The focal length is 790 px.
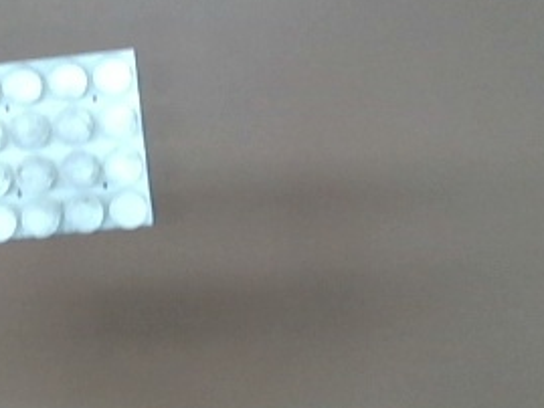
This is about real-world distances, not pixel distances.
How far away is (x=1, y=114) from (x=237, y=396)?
284 mm

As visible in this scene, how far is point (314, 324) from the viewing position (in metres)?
0.614

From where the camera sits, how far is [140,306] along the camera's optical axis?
0.594m

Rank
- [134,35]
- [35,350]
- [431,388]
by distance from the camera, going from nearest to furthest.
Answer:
[134,35], [35,350], [431,388]

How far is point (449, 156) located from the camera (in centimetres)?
59.7

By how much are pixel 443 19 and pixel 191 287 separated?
0.874ft

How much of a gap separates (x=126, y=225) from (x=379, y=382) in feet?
0.766

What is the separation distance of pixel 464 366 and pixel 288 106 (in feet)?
0.808

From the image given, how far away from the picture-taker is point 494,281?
0.624 metres

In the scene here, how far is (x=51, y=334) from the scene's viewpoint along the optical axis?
59.0 cm

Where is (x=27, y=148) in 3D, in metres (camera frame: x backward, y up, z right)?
(-0.544, 0.040, -0.176)

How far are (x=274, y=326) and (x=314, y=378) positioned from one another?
0.177 ft

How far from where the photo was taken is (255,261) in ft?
1.959

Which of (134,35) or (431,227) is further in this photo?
(431,227)

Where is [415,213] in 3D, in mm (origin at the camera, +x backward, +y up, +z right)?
(-604, -6, 103)

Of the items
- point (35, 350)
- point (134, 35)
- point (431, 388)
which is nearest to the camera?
point (134, 35)

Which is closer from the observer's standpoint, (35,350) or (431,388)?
(35,350)

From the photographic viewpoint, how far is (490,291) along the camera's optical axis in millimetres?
625

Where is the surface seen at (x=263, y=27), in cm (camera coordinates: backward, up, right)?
(-55.8, 12.5, -0.7)

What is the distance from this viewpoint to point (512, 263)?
622 millimetres

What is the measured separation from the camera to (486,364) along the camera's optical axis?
63.9 centimetres

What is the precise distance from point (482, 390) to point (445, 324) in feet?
0.209
